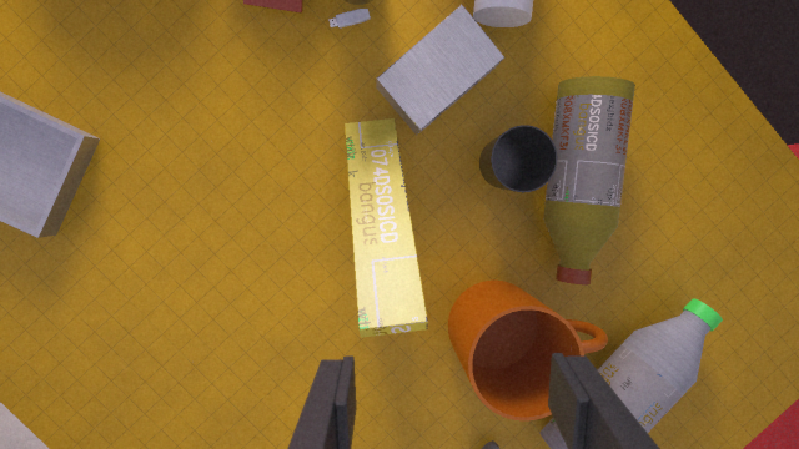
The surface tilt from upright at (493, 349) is 90°.
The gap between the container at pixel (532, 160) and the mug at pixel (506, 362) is 9 cm.
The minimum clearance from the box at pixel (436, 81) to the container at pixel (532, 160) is 5 cm.
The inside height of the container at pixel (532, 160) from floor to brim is 6 cm.
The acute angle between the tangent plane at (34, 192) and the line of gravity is 90°.
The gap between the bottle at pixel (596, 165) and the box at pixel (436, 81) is 6 cm.
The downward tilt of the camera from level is 85°.
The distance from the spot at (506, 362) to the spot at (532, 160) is 20 cm.
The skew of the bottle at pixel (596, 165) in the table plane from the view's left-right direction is 85°.
